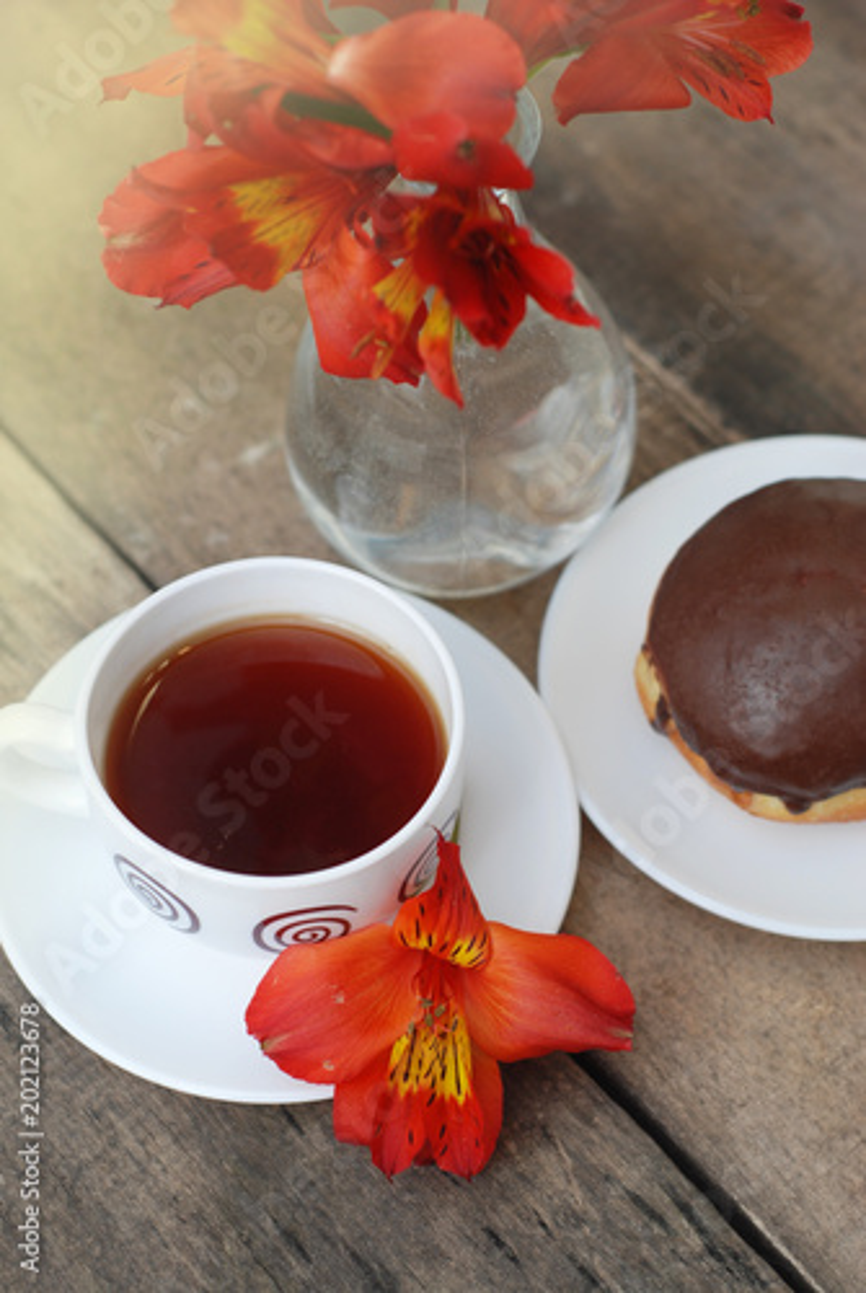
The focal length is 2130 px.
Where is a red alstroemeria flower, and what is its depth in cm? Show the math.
Position in the image: (433, 1022)
Edges: (267, 1053), (624, 981)
Apparent span = √((624 − 267)² + (1053 − 981)²) = 364 px
Actual span ≈ 8.0 cm
Distance from the camera = focal length × actual span / apparent span = 2130 × 8.0 / 364 = 46.8 cm
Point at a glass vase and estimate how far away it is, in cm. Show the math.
Position in the image: (469, 456)
Edges: (308, 508), (634, 404)
Apparent span = √((634 − 308)² + (508 − 404)²) = 342 px
Actual span ≈ 8.7 cm
Distance from the camera = focal length × actual span / apparent span = 2130 × 8.7 / 342 = 54.2 cm
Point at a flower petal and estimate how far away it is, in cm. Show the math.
Position in the image: (425, 1100)
Edges: (358, 1144), (482, 1053)
Apparent span = √((482 − 358)² + (1144 − 1053)²) = 154 px
Actual span ≈ 3.4 cm
Distance from the camera = focal length × actual span / apparent span = 2130 × 3.4 / 154 = 47.0 cm
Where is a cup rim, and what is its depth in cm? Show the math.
Position in the image: (272, 877)
Edges: (76, 727), (464, 727)
Apparent span = 464 − 76 = 388 px
Actual span ≈ 8.2 cm
Distance from the camera = focal length × actual span / apparent span = 2130 × 8.2 / 388 = 45.0 cm
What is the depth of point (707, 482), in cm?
57.4
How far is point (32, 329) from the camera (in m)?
0.603
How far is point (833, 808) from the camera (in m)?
0.514
